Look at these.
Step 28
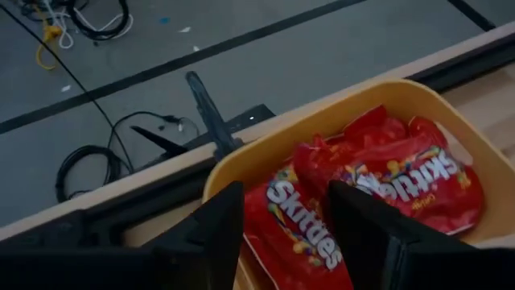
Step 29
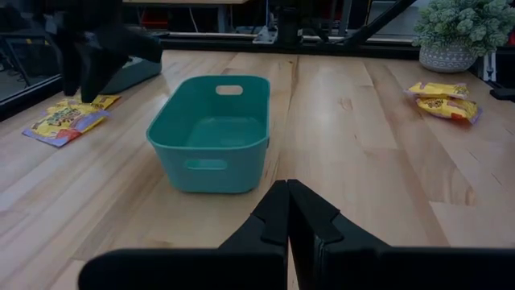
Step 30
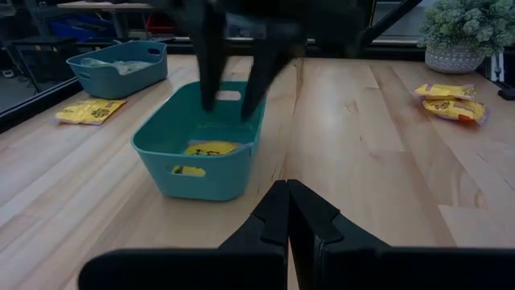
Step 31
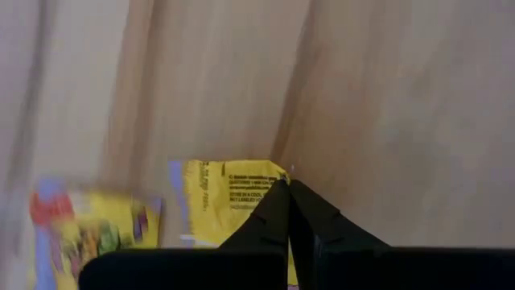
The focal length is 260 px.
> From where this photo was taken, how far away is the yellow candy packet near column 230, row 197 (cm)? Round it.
The yellow candy packet near column 230, row 197 sits about 13 cm away.
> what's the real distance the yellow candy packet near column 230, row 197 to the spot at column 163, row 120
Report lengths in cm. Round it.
Around 5 cm, point to point.
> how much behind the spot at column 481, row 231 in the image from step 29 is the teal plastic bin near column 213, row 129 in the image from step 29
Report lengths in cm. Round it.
Something like 12 cm.
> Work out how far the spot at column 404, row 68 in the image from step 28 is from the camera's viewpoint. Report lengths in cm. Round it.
Close to 23 cm.
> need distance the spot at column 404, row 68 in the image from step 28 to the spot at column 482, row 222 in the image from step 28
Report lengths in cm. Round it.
It comes to 14 cm.
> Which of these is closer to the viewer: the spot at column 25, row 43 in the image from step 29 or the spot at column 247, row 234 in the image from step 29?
Looks like the spot at column 247, row 234 in the image from step 29.
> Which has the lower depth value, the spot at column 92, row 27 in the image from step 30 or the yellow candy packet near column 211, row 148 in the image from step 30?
Closer: the yellow candy packet near column 211, row 148 in the image from step 30
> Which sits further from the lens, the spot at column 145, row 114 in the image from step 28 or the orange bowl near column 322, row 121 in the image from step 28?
The spot at column 145, row 114 in the image from step 28 is the farther one.
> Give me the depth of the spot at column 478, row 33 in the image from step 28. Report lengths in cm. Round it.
The spot at column 478, row 33 in the image from step 28 sits about 133 cm away.
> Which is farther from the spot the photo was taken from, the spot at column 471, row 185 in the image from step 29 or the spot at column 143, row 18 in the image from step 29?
Looks like the spot at column 143, row 18 in the image from step 29.
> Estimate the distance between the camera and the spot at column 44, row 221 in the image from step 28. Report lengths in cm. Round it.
The camera is 18 cm from the spot at column 44, row 221 in the image from step 28.
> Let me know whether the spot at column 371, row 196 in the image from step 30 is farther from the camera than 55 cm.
No.
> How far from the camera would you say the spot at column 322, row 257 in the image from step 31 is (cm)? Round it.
Roughly 6 cm from the viewpoint.
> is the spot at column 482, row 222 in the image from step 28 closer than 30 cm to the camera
Yes.
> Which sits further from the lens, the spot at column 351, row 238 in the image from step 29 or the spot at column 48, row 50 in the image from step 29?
The spot at column 48, row 50 in the image from step 29 lies farther out.
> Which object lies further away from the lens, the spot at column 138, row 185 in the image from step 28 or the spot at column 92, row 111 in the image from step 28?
That's the spot at column 92, row 111 in the image from step 28.
